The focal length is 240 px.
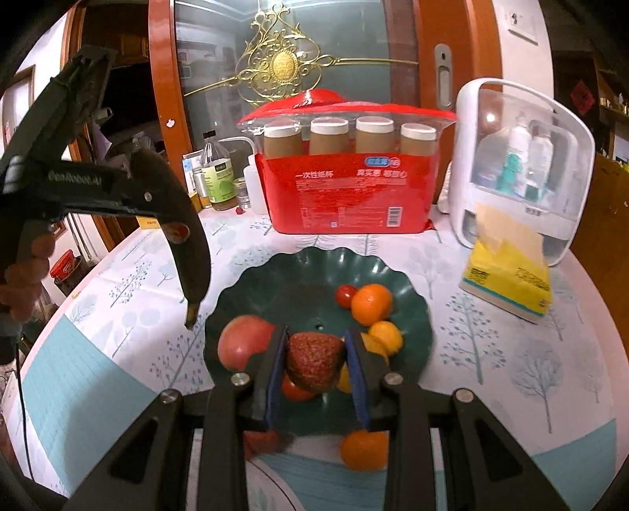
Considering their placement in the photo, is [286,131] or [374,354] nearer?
[374,354]

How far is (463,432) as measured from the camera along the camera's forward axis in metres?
0.047

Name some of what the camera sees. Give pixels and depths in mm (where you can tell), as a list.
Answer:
- dark green scalloped plate (412, 307): 248 mm
- small yellow-orange fruit (387, 336): 209 mm
- cherry tomato (345, 295): 260 mm
- red strawberry (313, 360): 99 mm
- red fruit (263, 440): 145 mm
- white dispenser (522, 165)

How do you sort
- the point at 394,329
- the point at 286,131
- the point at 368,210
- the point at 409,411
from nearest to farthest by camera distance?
the point at 409,411, the point at 394,329, the point at 286,131, the point at 368,210

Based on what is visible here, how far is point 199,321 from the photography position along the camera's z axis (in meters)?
0.279

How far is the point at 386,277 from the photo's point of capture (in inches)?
11.34

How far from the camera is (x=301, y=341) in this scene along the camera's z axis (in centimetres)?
10.8

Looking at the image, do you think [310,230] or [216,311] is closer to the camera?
[216,311]

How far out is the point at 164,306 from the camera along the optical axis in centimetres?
30.4

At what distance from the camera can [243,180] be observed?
0.507 m

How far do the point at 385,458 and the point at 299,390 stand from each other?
9.0 cm

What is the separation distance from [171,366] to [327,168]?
0.328 metres

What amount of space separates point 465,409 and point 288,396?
0.159 m

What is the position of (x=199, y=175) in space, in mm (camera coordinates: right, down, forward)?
(-290, -239, 517)

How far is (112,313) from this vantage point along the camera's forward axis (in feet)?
0.965

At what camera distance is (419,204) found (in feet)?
1.145

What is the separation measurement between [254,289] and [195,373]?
0.128m

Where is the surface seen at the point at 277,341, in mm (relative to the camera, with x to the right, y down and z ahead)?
(-17, 32, 104)
